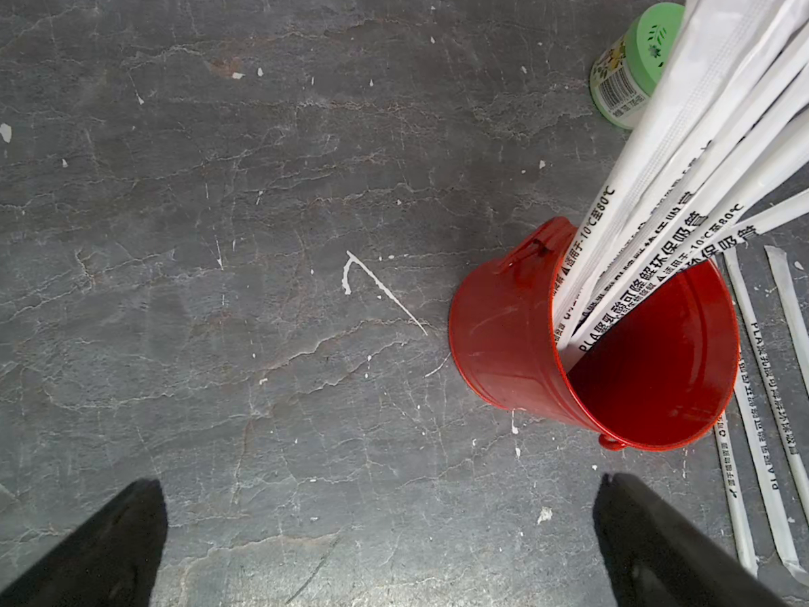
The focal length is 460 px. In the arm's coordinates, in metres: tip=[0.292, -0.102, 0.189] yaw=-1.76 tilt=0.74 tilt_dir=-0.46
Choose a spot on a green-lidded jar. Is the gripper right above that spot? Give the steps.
Green-lidded jar: pixel (626, 69)
Going straight down, the gripper lands at: (312, 420)
Gap right in the image ≈ 0.203 m
Gap up in the image ≈ 0.211 m
Image right, in the arm's axes = (cos(yaw), sin(yaw)) = (cos(-1.76), sin(-1.76)) = (-0.188, -0.982)
Image up, in the arm's axes = (-sin(yaw), cos(yaw)) = (0.982, -0.188)
Move = gap right · image right + gap up · image up = 0.203 · (-0.188, -0.982) + 0.211 · (0.982, -0.188) = (0.169, -0.239) m
New position = tip + move = (0.292, -0.102) + (0.169, -0.239) = (0.461, -0.341) m
Distance to move = √(0.169² + (-0.239)²) = 0.293 m
Lined up (within 0.02 m)? 0.293 ≥ 0.02, so no
